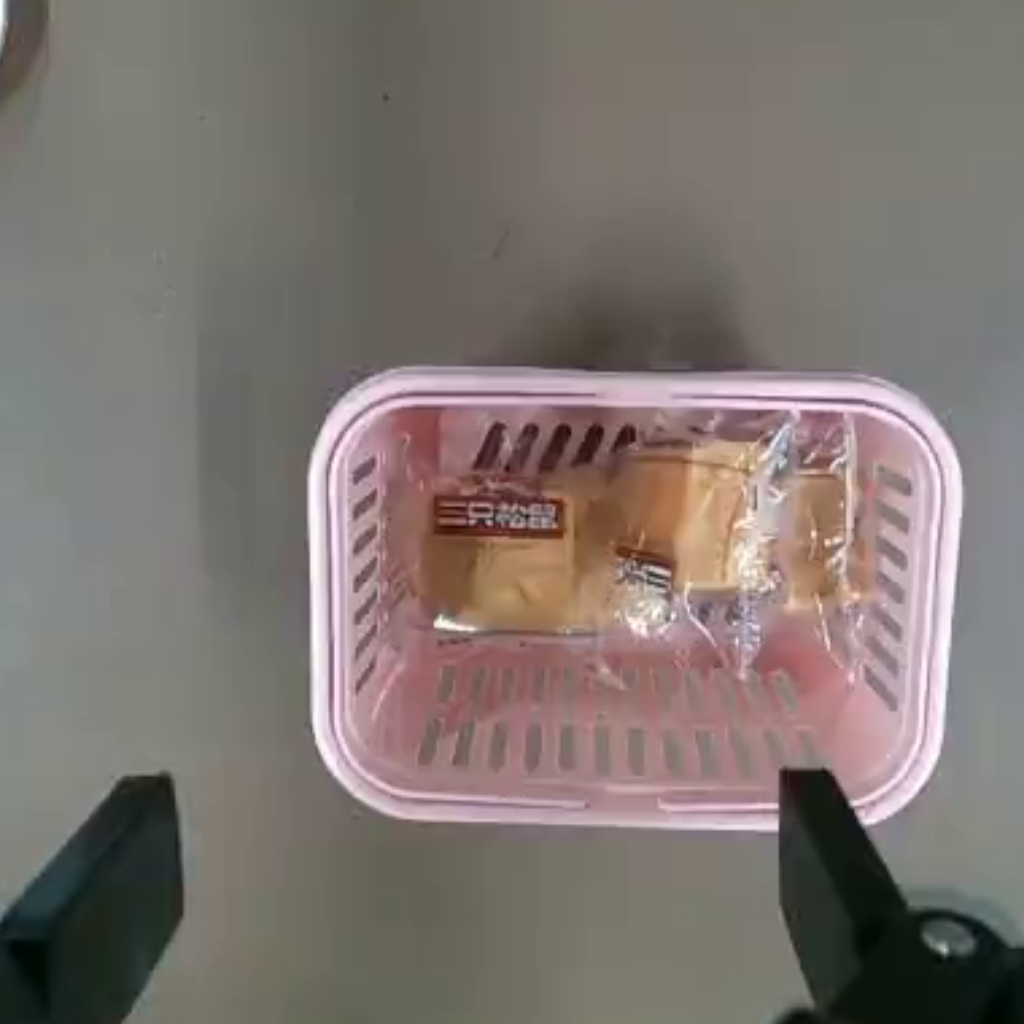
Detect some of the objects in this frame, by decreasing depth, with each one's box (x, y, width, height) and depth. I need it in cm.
1. pink plastic basket: [310, 369, 652, 461]; 51.9 cm
2. packaged bread: [423, 477, 170, 156]; 50.6 cm
3. packaged bread: [779, 469, 73, 140]; 48.8 cm
4. packaged bread: [596, 439, 172, 154]; 47.0 cm

